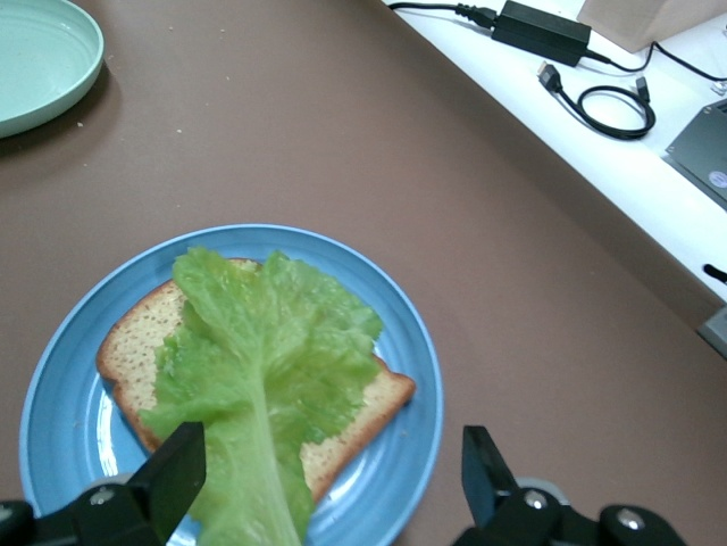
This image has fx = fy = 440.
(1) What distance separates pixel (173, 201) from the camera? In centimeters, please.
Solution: 31.1 cm
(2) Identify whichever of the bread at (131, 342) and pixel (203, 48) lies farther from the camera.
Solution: pixel (203, 48)
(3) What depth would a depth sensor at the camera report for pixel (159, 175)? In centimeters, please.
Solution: 32.3 cm
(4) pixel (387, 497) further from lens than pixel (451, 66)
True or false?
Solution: false
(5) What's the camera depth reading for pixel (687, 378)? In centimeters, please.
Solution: 29.3 cm
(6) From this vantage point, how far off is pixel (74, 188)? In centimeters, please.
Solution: 30.5 cm
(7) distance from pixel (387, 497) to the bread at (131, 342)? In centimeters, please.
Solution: 14.9 cm
